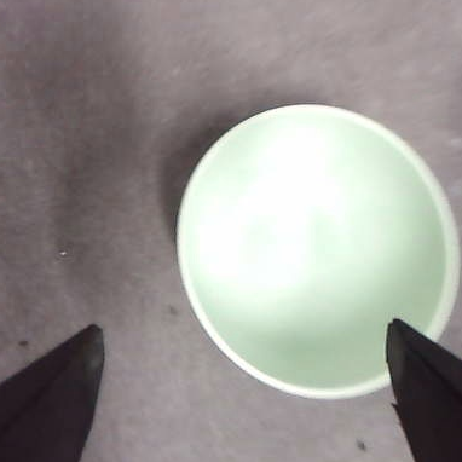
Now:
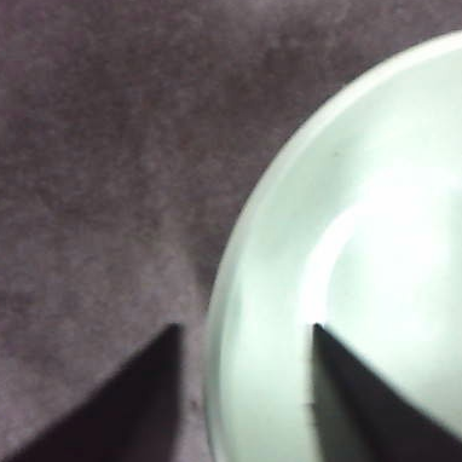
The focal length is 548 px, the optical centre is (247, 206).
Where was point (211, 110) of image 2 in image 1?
[181, 154]
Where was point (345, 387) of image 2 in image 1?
on the gripper
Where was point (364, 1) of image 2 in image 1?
[257, 105]
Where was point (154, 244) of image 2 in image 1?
[151, 220]
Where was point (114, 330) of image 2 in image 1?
[129, 265]
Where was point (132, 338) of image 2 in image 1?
[139, 269]
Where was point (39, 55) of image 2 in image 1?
[97, 126]
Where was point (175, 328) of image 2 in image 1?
on the gripper
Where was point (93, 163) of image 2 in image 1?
[121, 179]
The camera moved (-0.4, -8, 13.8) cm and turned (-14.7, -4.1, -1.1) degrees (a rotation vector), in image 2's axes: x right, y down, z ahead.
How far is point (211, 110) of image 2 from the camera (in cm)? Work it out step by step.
Same point in image 1: (181, 154)
Lens distortion: small
Without the rotation = (181, 154) rotated by (14.7, 4.1, 1.1) degrees = (220, 5)
Parallax in y = 5 - 110 = -105 px
Pixels from centre = 5 - 206 = -201 px
Depth = (focal length * move down - pixels from centre * move ahead) / parallax = (548 * (-8) - (-201) * 13.8) / (-105) = (-4384 - (-2773.8)) / (-105) = -1610.2 / (-105) = 15.3 cm
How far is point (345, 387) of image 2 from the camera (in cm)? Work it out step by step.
Same point in image 1: it moves with the camera, so can't triangulate
Depth ≈ 9.1 cm
